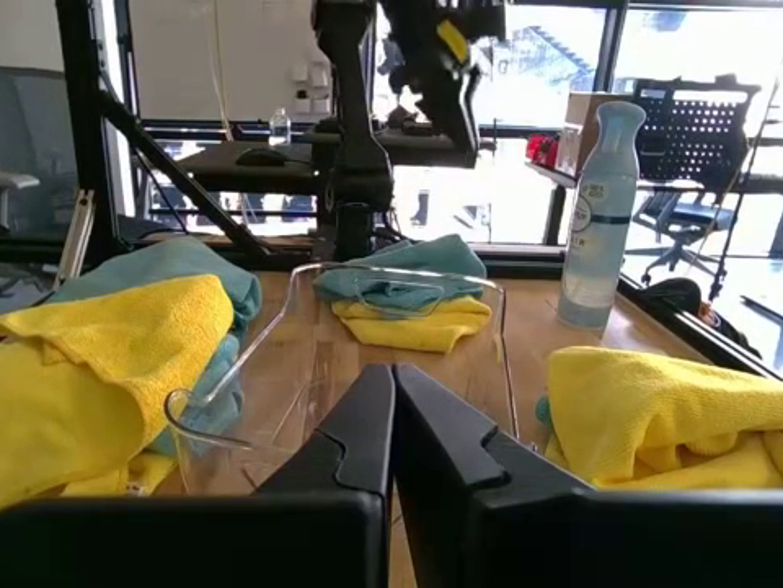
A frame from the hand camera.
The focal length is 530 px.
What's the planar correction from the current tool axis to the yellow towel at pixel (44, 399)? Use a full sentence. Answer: In gripper coordinates, pointing the fingers straight at the yellow towel at pixel (44, 399) calls for a shift of 7.9 inches to the left and 4.9 inches down.
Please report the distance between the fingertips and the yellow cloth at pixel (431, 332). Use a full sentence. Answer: The yellow cloth at pixel (431, 332) lies roughly 17.1 inches from the fingertips.
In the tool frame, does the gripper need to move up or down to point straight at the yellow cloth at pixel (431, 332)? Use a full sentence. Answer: In the tool frame, the vertical direction toward the yellow cloth at pixel (431, 332) is down.
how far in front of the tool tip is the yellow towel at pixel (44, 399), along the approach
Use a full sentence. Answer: The yellow towel at pixel (44, 399) lies ahead of the gripper tips, along the gripper axis, by 7.6 inches.
